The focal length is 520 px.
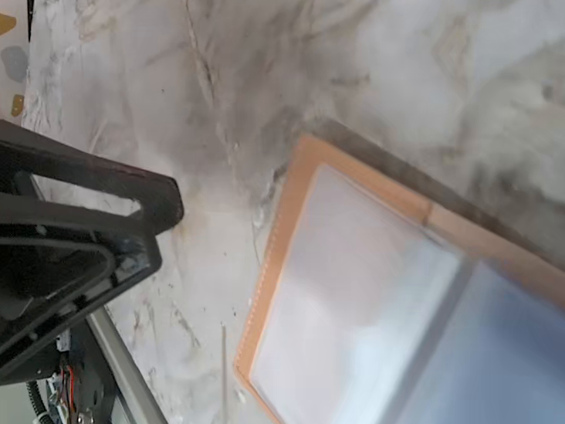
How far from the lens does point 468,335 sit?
145 millimetres

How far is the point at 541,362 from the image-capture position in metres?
0.13

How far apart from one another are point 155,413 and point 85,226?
0.20 metres

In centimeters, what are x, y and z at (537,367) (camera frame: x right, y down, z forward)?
(6.0, 3.5, 13.1)

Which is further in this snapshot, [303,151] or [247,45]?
[247,45]

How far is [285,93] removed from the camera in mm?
217

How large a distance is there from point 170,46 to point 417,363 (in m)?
0.21

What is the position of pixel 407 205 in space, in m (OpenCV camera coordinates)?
(0.037, -0.001, 0.165)

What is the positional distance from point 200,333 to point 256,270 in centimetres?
5.7

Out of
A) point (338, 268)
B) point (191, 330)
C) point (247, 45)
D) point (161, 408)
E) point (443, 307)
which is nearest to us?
point (443, 307)

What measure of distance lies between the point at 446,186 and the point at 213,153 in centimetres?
12.8

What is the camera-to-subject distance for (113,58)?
0.36 m

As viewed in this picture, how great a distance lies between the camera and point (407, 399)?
0.522 ft

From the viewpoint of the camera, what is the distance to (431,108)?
166 mm

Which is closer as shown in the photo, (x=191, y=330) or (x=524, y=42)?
(x=524, y=42)

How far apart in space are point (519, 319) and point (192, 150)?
182 mm

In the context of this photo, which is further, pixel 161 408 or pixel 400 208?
pixel 161 408

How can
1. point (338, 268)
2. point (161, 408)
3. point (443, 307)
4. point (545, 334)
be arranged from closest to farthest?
1. point (545, 334)
2. point (443, 307)
3. point (338, 268)
4. point (161, 408)

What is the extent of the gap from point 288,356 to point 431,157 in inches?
3.36

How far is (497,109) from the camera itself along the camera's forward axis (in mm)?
150

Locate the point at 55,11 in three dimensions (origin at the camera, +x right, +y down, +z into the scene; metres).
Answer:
(-0.210, -0.171, 0.464)

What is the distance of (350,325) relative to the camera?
175 mm

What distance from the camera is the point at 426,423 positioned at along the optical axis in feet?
0.50
